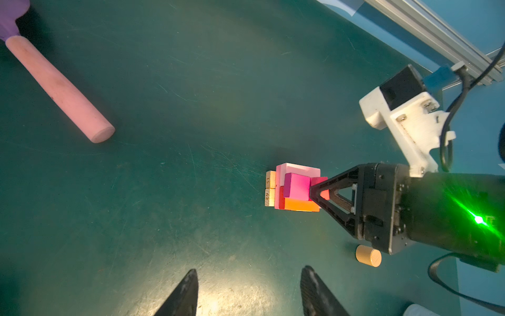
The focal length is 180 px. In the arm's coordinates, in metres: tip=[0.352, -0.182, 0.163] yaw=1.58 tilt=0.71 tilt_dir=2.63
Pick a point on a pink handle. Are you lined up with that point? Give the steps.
Pink handle: pixel (60, 90)
Spot straight below the gripper: (202, 229)
Offset right in the picture ≈ -0.140 m
Offset up in the picture ≈ 0.132 m
Picture right, in the arm's axes = (cos(yaw), sin(yaw)) = (cos(1.58), sin(1.58)) = (-0.009, 1.000)
Picture up, in the arm's axes = (-sin(yaw), cos(yaw)) = (-1.000, -0.009)
Move = offset right * picture right + offset up * picture up = -0.140 * (-0.009, 1.000) + 0.132 * (-1.000, -0.009) = (-0.131, -0.141) m
Goal = tip + move = (0.352, -0.182) + (-0.131, -0.141) = (0.221, -0.323) m
Length of the move = sqrt((-0.131)^2 + (-0.141)^2) = 0.192 m
Lined up (within 0.02 m)? 0.192 >= 0.02, so no
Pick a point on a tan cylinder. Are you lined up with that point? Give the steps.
Tan cylinder: pixel (368, 255)
Spot straight below the gripper: (202, 229)
Offset right in the picture ≈ 0.283 m
Offset up in the picture ≈ -0.059 m
Picture right, in the arm's axes = (cos(yaw), sin(yaw)) = (cos(1.58), sin(1.58)) = (-0.009, 1.000)
Picture up, in the arm's axes = (-sin(yaw), cos(yaw)) = (-1.000, -0.009)
Move = offset right * picture right + offset up * picture up = 0.283 * (-0.009, 1.000) + (-0.059) * (-1.000, -0.009) = (0.056, 0.284) m
Goal = tip + move = (0.352, -0.182) + (0.056, 0.284) = (0.408, 0.102) m
Length of the move = sqrt(0.056^2 + 0.284^2) = 0.289 m
Lined up (within 0.02 m)? 0.289 >= 0.02, so no
